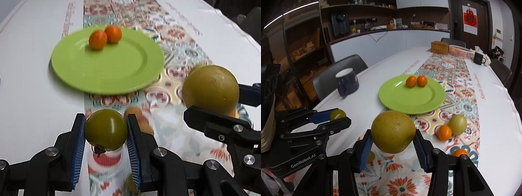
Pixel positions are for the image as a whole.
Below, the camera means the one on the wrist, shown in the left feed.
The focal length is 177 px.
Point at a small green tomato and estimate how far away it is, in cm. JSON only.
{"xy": [105, 129], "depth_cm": 9.9}
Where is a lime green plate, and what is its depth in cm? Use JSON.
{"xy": [107, 77], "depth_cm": 31.4}
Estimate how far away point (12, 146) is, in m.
0.21
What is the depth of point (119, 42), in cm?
39.8
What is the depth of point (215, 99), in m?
0.11
